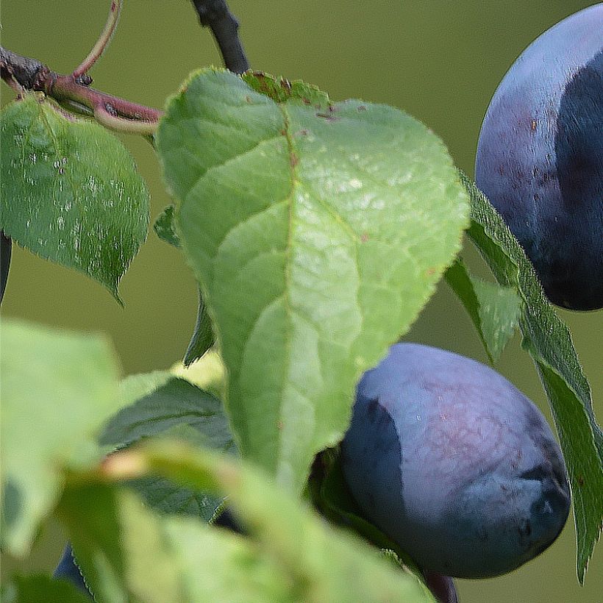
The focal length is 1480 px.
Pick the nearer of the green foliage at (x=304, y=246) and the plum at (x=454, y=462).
green foliage
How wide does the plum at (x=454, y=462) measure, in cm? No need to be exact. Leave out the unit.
4
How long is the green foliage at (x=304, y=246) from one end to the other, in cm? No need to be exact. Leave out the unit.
6
